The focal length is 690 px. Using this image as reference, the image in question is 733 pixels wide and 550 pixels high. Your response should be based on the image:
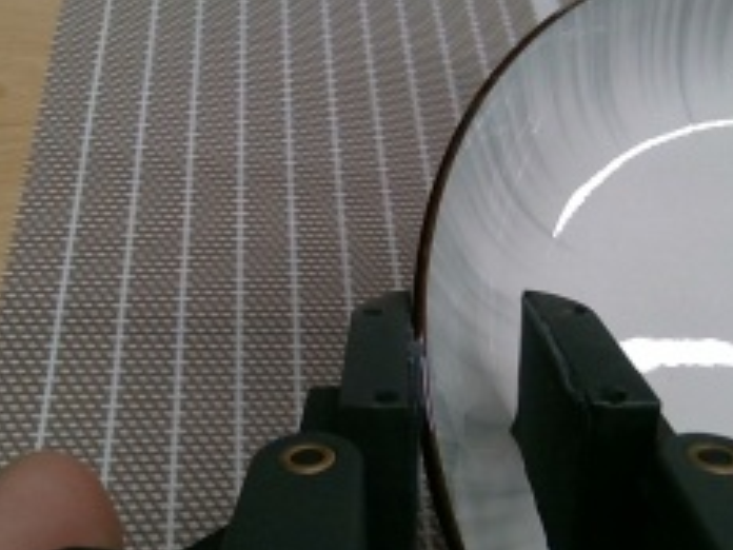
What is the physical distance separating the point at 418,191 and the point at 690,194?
0.070m

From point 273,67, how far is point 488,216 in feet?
0.326

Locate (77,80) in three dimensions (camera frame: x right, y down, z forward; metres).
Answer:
(-0.076, -0.051, 0.189)

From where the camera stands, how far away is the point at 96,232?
16.5cm

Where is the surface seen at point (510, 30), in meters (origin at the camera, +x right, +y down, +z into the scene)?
(0.050, -0.084, 0.237)

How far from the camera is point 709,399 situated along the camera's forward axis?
0.493 feet

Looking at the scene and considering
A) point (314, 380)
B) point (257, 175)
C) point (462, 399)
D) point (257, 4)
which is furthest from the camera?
point (257, 4)

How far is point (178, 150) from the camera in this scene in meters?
0.182

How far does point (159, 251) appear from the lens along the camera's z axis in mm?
165

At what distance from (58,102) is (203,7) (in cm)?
5.5

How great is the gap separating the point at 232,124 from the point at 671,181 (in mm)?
116

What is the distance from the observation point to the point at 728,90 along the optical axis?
17.3cm

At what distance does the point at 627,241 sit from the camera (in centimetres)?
16.4

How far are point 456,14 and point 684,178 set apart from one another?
0.338 feet

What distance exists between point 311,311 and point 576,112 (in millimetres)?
77

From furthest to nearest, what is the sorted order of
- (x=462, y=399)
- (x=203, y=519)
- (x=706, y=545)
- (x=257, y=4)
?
1. (x=257, y=4)
2. (x=203, y=519)
3. (x=462, y=399)
4. (x=706, y=545)

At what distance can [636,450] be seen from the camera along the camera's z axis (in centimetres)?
7.0

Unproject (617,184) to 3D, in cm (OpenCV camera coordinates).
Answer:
(6.3, -2.2, 16.9)

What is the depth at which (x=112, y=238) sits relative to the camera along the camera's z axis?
0.540 feet

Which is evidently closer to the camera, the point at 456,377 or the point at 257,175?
the point at 456,377

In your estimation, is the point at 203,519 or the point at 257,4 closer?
the point at 203,519

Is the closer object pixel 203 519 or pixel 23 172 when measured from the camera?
pixel 203 519

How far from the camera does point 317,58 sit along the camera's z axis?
0.692 feet
